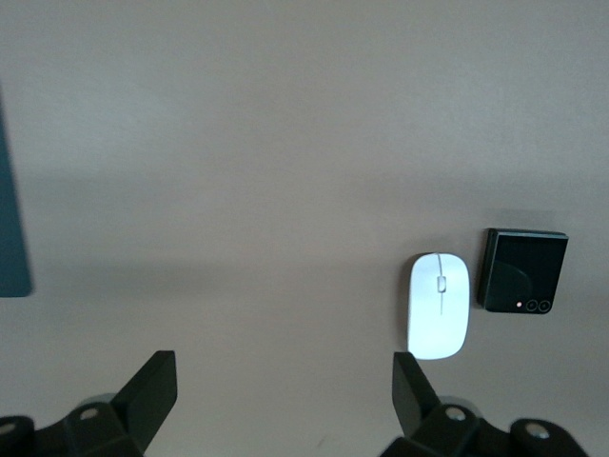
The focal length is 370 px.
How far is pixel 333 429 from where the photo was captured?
0.401m

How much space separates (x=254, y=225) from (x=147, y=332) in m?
0.155

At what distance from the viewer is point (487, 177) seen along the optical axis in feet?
1.152

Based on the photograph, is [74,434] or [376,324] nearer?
[74,434]

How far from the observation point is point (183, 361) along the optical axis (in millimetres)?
376

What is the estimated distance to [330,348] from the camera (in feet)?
1.251

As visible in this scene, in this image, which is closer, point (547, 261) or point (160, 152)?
point (160, 152)

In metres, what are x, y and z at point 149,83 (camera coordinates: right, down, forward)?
(-0.138, -0.131, 0.320)

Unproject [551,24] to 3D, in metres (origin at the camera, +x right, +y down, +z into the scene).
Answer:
(0.216, -0.185, 0.325)

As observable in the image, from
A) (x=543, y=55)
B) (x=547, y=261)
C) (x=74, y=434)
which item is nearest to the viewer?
(x=74, y=434)

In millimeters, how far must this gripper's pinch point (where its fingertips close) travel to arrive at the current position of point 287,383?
243

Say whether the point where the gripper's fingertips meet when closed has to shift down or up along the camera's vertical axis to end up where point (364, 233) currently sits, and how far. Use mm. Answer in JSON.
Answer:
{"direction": "up", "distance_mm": 61}

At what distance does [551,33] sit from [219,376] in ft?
1.487

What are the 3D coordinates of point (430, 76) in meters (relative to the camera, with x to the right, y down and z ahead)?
(0.111, -0.140, 0.330)

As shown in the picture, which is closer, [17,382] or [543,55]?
[543,55]

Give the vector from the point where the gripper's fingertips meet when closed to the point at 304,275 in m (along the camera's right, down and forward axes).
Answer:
(0.008, -0.020, 0.199)

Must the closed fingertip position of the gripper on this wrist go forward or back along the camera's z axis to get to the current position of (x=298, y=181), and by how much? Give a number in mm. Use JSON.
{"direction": "forward", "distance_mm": 180}

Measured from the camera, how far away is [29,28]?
1.008ft

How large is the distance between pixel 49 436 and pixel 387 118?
0.319 meters

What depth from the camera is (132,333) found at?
368 mm

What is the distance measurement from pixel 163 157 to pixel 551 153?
1.196ft

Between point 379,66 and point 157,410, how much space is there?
31.0cm

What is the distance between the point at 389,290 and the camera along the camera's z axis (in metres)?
0.371

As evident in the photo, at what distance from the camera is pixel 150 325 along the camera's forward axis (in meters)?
0.367

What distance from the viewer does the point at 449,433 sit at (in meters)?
0.096

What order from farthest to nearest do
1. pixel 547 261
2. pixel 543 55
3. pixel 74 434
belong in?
pixel 547 261 → pixel 543 55 → pixel 74 434

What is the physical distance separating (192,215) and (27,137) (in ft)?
0.521
